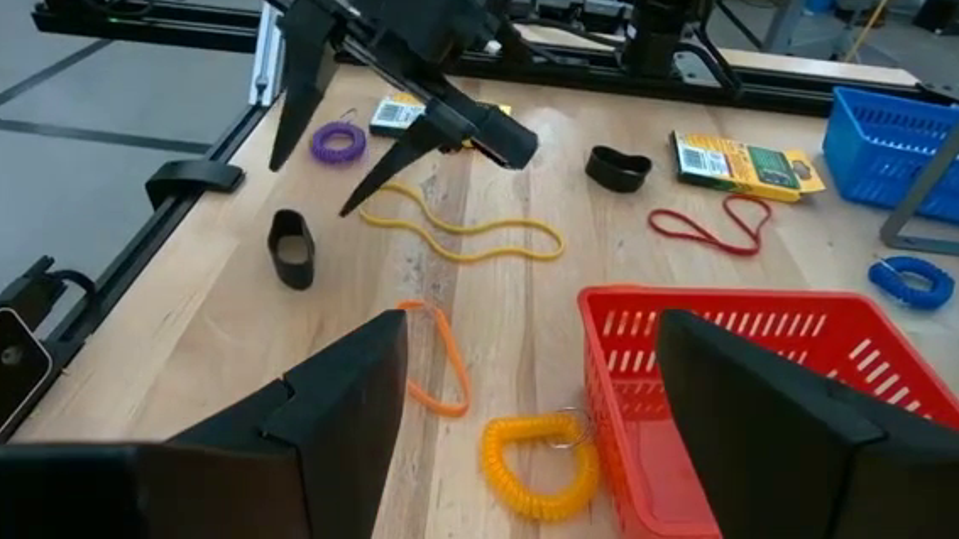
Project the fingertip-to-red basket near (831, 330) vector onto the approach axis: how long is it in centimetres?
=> 15.0
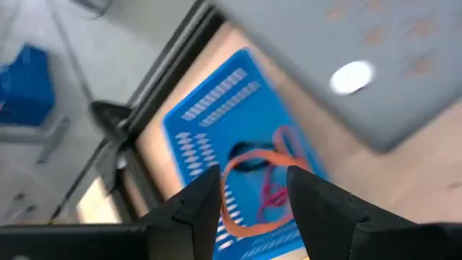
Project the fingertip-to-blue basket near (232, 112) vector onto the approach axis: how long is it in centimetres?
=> 14.1
